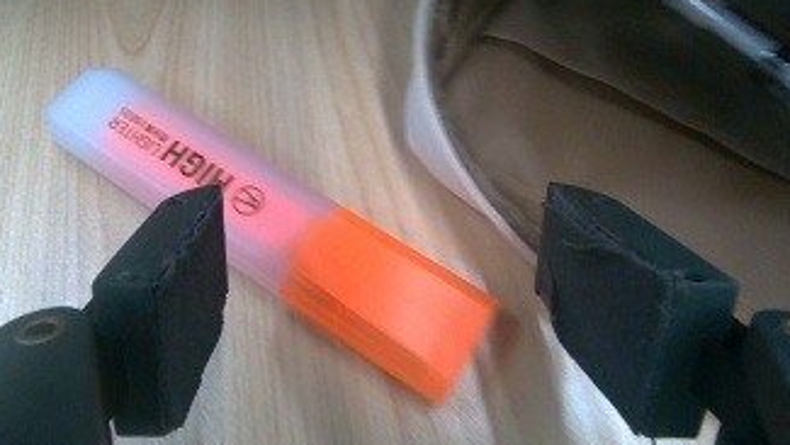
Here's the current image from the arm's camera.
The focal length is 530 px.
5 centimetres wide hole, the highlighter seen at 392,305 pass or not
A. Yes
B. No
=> A.
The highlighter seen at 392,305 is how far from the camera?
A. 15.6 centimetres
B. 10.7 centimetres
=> B.
